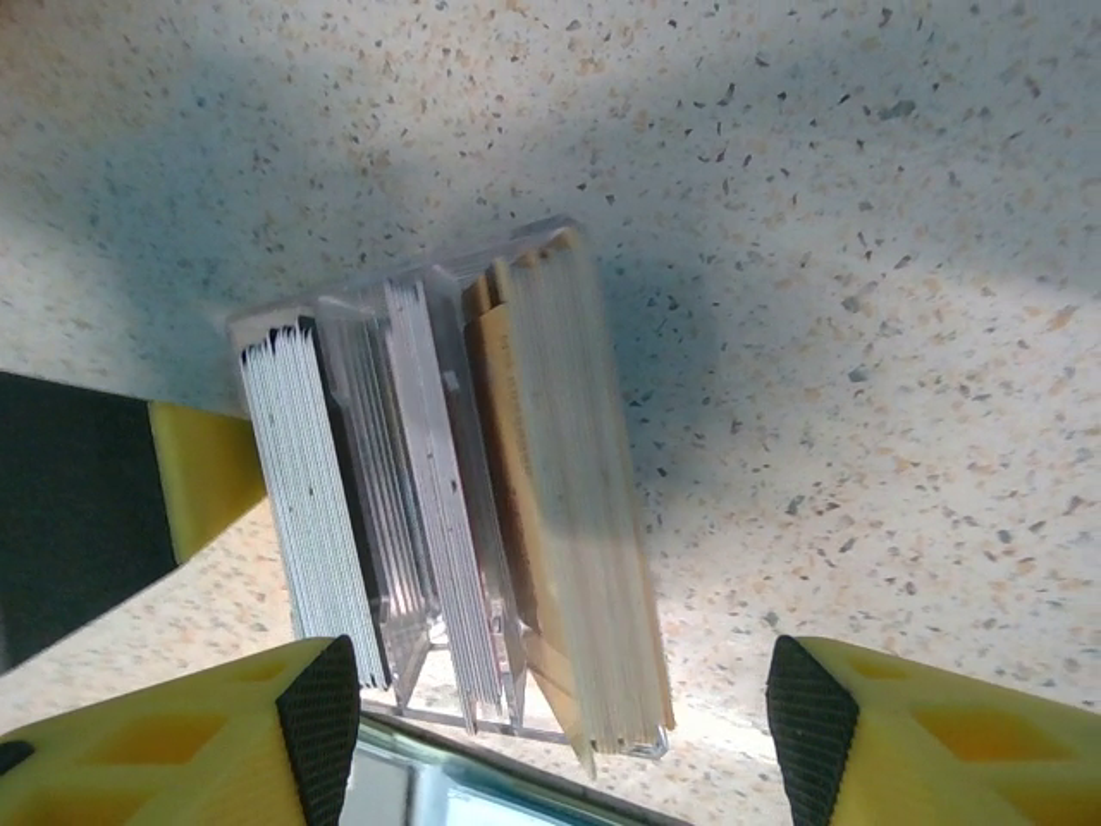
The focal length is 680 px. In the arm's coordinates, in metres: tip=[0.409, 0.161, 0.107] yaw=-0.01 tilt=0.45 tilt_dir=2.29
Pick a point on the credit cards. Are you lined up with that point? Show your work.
Credit cards: at (568, 517)
Going straight down, the gripper lands at: (602, 608)
Offset right in the picture ≈ -0.005 m
Offset up in the picture ≈ 0.016 m
Picture right, in the arm's axes = (cos(yaw), sin(yaw)) = (cos(-0.01), sin(-0.01)) = (1.000, -0.010)
Picture up, in the arm's axes = (-sin(yaw), cos(yaw)) = (0.010, 1.000)
Move = offset right * picture right + offset up * picture up = -0.005 * (1.000, -0.010) + 0.016 * (0.010, 1.000) = (-0.005, 0.016) m
Goal = tip + move = (0.409, 0.161) + (-0.005, 0.016) = (0.404, 0.177) m
Length of the move = sqrt((-0.005)^2 + 0.016^2) = 0.017 m
Lined up (within 0.02 m)? 0.017 < 0.02, so yes
